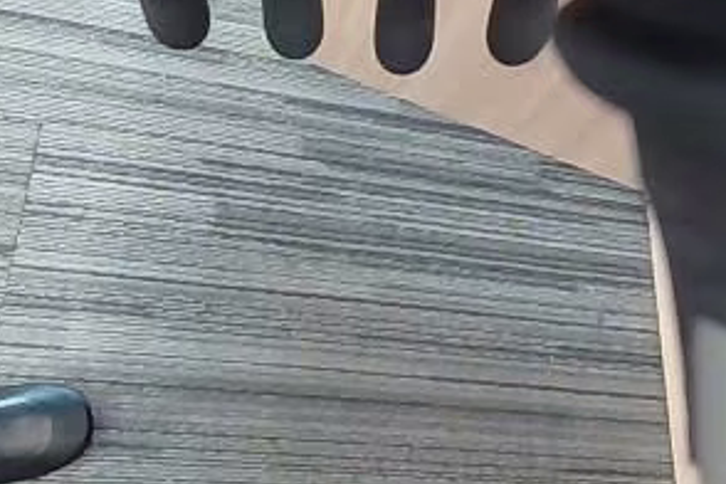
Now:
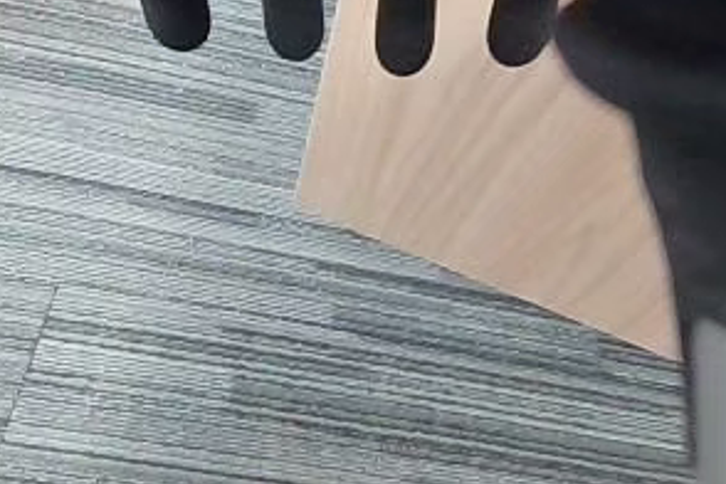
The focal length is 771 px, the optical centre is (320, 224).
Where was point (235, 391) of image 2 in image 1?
[219, 216]
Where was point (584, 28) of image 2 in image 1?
on the gripper
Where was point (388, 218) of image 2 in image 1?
[354, 52]
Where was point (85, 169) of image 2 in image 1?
[50, 7]
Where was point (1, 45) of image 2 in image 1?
out of view
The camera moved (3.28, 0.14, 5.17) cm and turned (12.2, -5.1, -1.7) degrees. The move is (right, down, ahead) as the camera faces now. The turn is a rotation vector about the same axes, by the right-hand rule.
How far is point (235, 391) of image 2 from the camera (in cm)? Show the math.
Match in image 1: (219, 216)
Lens distortion: small
With the camera's turn undone = (219, 216) rotated by (-12.2, 5.1, 1.7) degrees = (285, 380)
Shift in x = 285 − 235 = 50 px
Pixels from centre = 285 − 320 = -35 px
Depth = (focal length × move right − pixels from centre × move ahead) ÷ shift = (771 × 3.28 − (-35) × 5.17) ÷ 50 = (2528.88 − (-180.95)) ÷ 50 = 2709.83 ÷ 50 = 54.2 cm
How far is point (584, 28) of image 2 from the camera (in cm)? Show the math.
Match in image 1: it moves with the camera, so can't triangulate
Depth by eye ≈ 6.8 cm
